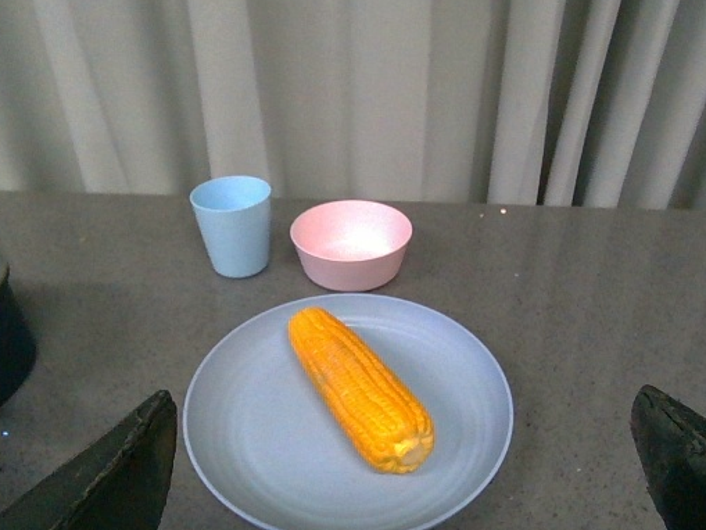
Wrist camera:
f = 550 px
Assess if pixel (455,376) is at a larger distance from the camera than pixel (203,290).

nope

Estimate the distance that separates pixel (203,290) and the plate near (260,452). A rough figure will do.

about 22 cm

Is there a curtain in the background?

Yes, a pale curtain hangs behind the table.

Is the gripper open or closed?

It is open.

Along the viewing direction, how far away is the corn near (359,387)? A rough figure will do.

about 36 cm

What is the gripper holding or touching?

The gripper isn't holding or touching anything.

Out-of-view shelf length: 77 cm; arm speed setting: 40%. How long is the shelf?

77 cm

